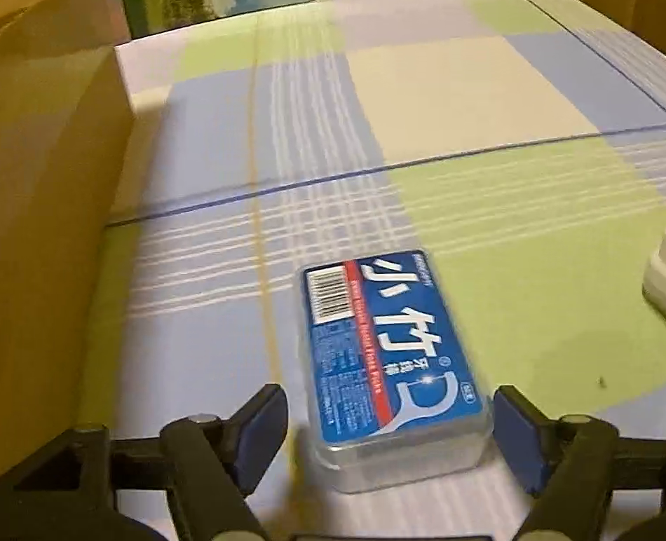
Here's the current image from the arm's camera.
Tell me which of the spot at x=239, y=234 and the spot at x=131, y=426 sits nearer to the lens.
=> The spot at x=131, y=426
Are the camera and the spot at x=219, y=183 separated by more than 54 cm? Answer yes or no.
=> No
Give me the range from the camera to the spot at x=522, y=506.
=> 15.2 cm
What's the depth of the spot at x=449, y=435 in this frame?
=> 14.3 cm
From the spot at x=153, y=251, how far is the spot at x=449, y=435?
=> 18.4 cm
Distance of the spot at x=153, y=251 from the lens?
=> 26.4 cm
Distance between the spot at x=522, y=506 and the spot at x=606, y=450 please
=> 8.4 cm
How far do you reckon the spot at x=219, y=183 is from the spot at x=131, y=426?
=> 15.7 cm
